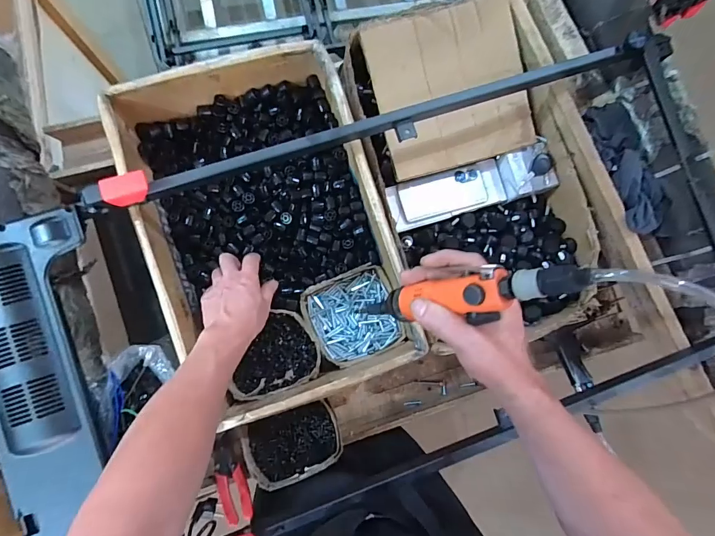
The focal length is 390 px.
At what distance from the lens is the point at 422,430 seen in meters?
1.374

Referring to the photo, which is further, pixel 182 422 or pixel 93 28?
pixel 93 28

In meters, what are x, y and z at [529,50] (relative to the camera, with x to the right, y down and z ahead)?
(0.295, -0.373, 0.679)

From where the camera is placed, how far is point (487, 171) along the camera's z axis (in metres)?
0.740

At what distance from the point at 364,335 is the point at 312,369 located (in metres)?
0.108

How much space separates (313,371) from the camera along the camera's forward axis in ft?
2.129

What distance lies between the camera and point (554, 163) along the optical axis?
2.346ft

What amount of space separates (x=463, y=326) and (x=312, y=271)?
15.89 inches

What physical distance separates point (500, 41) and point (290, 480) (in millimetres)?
827

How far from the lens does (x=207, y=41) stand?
4.479 feet

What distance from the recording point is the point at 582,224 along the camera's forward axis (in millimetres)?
691

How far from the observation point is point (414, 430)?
1.384 meters

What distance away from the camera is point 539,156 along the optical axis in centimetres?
70.5

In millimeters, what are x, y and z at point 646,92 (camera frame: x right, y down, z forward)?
(491, -297, 667)

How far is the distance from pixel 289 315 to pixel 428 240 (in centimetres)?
28.4

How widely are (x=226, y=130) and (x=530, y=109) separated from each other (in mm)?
538

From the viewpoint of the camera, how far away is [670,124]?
0.639 meters

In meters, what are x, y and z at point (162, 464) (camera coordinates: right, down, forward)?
(-0.182, 0.184, 0.358)

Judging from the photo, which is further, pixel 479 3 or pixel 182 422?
pixel 479 3

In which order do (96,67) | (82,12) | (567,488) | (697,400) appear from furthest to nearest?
(82,12) → (96,67) → (697,400) → (567,488)

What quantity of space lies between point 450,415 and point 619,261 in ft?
2.751

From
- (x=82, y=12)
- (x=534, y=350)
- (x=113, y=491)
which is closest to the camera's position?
(x=113, y=491)

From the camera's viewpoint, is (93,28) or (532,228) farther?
(93,28)
